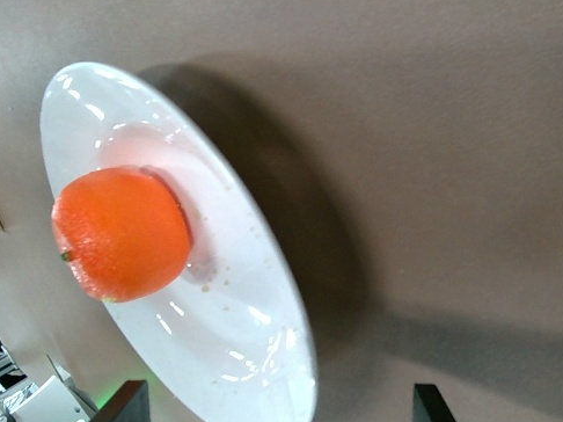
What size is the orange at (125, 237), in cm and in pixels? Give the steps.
True span ≈ 6.7 cm
Edge pixels: (92, 171), (152, 292)
Span in pixels = sqrt((152 - 92)^2 + (292 - 171)^2) = 135 px
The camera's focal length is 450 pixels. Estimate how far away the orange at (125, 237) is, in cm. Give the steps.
Distance from the camera = focal length * true span / span in pixels = 450 * 6.7 / 135 = 22.3 cm
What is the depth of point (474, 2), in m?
0.112
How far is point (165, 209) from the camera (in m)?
0.219
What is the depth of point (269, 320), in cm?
22.0
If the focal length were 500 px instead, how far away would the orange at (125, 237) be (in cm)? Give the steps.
Distance from the camera = focal length * true span / span in pixels = 500 * 6.7 / 135 = 24.8 cm
